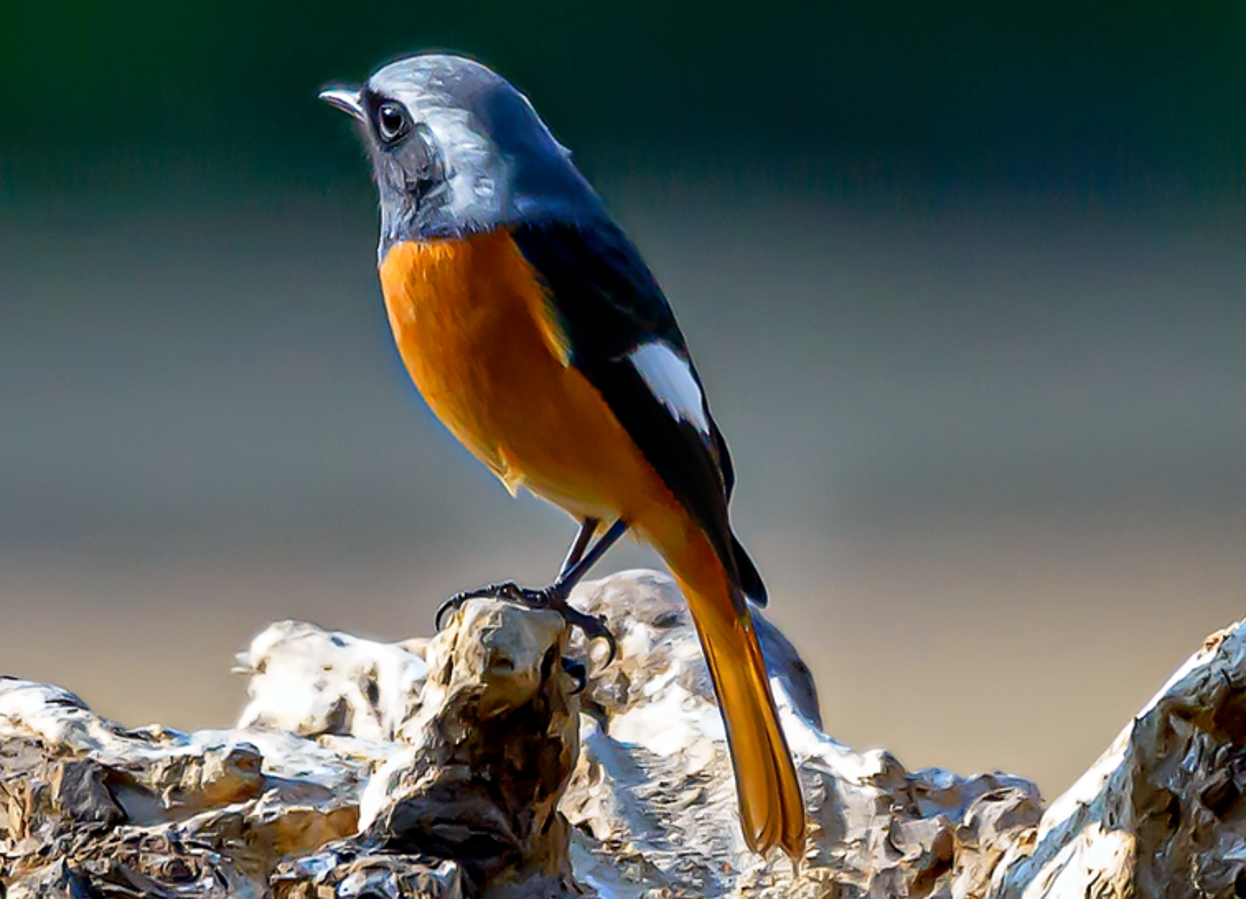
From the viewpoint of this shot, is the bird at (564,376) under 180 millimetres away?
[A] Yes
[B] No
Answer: B
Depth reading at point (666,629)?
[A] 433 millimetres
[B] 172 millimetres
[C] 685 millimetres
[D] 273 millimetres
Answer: A
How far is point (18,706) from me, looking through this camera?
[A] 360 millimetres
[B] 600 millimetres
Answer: A
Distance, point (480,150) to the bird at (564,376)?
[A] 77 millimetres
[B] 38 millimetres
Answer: B
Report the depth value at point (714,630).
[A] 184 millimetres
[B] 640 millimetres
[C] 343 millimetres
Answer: C
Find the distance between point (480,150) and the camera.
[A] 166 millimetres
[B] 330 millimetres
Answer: B
